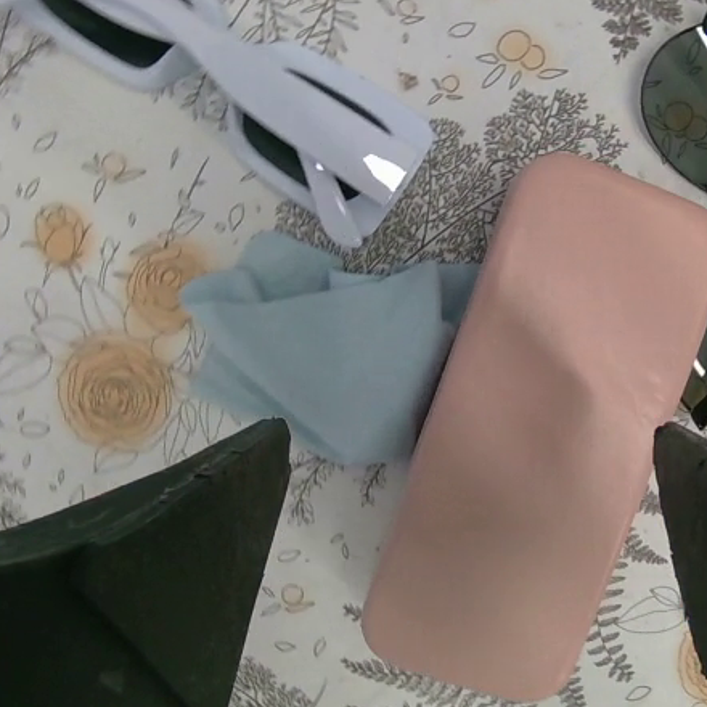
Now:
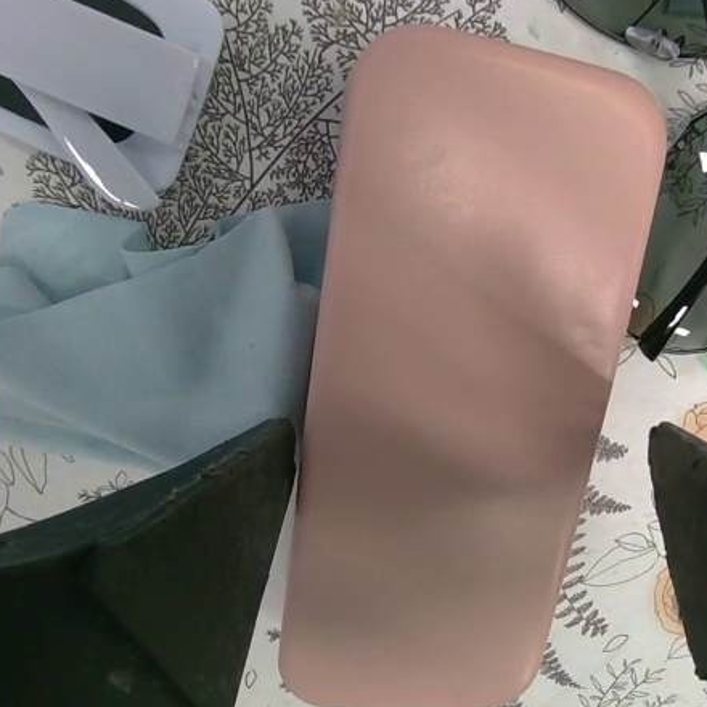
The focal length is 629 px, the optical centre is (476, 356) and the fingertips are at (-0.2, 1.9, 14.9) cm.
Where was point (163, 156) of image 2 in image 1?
[373, 213]
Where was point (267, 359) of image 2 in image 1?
[409, 368]
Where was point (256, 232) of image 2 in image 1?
[420, 276]
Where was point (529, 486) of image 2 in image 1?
[582, 513]
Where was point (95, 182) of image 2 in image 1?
[320, 224]
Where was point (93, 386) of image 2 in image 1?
[281, 363]
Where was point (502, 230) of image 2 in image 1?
[598, 300]
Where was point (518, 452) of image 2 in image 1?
[577, 481]
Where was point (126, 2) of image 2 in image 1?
[371, 114]
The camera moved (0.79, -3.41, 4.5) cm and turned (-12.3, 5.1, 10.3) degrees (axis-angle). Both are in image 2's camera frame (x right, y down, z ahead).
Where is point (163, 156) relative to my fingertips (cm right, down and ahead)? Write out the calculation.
In image 1: (373, 213)
Lens distortion: small
Without the rotation = (373, 213) rotated by (12.3, -5.1, -10.3) degrees = (265, 86)
Disparity in x = 265 - 163 = 102 px
Pixels from centre = 265 - 476 = -211 px
Depth = (focal length * move right - pixels from centre * move ahead) / disparity = (629 * 0.79 - (-211) * 4.5) / 102 = (496.91 - (-949.5)) / 102 = 1446.41 / 102 = 14.2 cm
Right of the camera: about -7.2 cm
Down from the camera: about -4.6 cm
Offset = (right, down, depth) - fingertips = (-7.2, -4.6, 14.2) - (-0.2, 1.9, 14.9) = (-7.0, -6.5, -0.7) cm
If I closed now, would that point be between the fingertips? no
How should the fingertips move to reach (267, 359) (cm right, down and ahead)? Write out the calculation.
In image 1: (409, 368)
Lens distortion: small
Without the rotation = (409, 368) rotated by (12.3, -5.1, -10.3) degrees = (341, 249)
Disparity in y = 249 - 359 = -110 px
Pixels from centre = 249 - 356 = -107 px
Depth = (focal length * move down - pixels from centre * move ahead) / disparity = (629 * (-3.41) - (-107) * 4.5) / (-110) = (-2144.89 - (-481.5)) / (-110) = -1663.39 / (-110) = 15.1 cm
Right of the camera = (x - centre x) * depth / focal length = (267 - 476) * 15.1 / 629 = -5.0 cm
Down from the camera = (y - centre y) * depth / focal length = (359 - 356) * 15.1 / 629 = 0.1 cm
Offset = (right, down, depth) - fingertips = (-5.0, 0.1, 15.1) - (-0.2, 1.9, 14.9) = (-4.8, -1.8, 0.2) cm
If I closed now, would that point be between the fingertips? maybe
